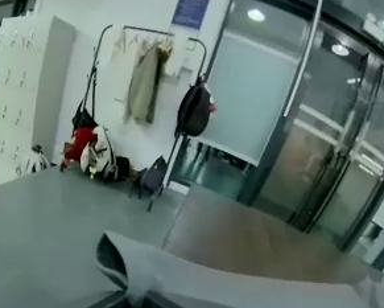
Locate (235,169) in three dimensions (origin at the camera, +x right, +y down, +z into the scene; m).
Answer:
(0.516, 0.179, 2.421)

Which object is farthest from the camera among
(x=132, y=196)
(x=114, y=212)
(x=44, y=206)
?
(x=132, y=196)

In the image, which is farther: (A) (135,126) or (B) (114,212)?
(A) (135,126)

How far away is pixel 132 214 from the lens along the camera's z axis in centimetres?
153.1

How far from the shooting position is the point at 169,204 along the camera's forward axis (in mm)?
1981

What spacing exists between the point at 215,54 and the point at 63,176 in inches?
80.71

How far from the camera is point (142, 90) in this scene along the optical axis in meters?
1.562

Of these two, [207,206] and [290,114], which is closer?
[207,206]

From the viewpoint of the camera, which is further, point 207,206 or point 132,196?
point 132,196

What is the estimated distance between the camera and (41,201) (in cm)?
116.5

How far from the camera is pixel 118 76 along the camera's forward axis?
1.609 metres

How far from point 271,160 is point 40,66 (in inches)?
104.02

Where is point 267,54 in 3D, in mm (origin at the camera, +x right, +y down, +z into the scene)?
(838, -1073, 2164)

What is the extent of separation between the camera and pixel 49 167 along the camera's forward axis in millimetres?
1798

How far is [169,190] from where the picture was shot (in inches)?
90.75

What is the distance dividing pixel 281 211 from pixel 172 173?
1408mm

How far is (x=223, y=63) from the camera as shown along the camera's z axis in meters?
2.232

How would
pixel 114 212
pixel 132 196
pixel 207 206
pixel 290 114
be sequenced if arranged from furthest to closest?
pixel 290 114 > pixel 132 196 > pixel 114 212 > pixel 207 206

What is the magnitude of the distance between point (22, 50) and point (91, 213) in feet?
6.486

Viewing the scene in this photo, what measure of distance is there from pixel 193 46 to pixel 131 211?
5.334 ft

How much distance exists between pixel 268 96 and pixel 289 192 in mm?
1086

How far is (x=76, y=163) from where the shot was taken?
1.875 meters

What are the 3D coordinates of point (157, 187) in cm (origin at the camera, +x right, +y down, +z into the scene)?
(-31.1, 30.1, 181.0)
